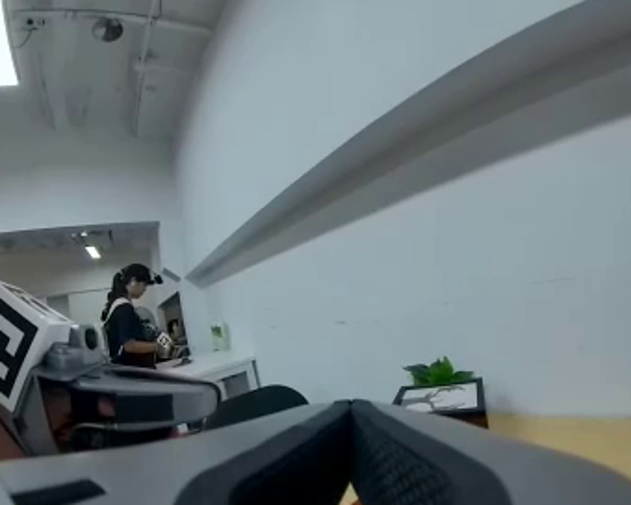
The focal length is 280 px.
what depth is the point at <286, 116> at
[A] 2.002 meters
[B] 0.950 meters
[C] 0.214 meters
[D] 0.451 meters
[B] 0.950 meters
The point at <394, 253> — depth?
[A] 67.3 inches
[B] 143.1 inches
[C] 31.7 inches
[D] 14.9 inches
[C] 31.7 inches
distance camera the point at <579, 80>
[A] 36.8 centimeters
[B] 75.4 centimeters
[A] 36.8 centimeters
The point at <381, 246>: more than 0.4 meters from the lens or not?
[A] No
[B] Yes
[B] Yes
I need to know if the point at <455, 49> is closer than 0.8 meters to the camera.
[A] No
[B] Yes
[B] Yes
